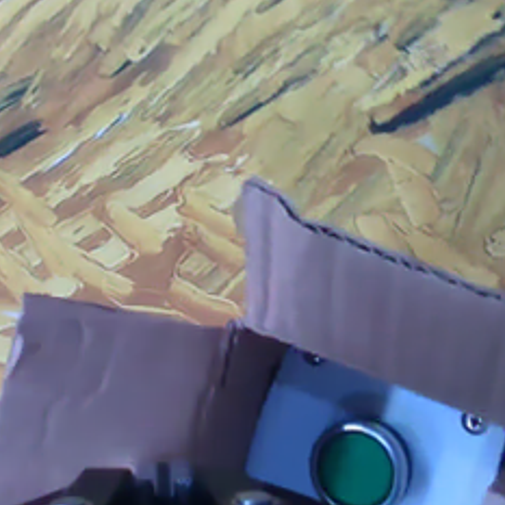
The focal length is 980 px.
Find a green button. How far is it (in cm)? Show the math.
Location: (356, 471)
Edge pixels: (317, 471), (395, 471)
Apparent span = 395 − 317 = 78 px
Actual span ≈ 2.4 cm
Distance = focal length × actual span ÷ apparent span = 980 × 2.4 ÷ 78 = 30.2 cm
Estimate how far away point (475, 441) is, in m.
0.295
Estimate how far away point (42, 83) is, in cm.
44.6
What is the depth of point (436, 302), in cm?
20.6
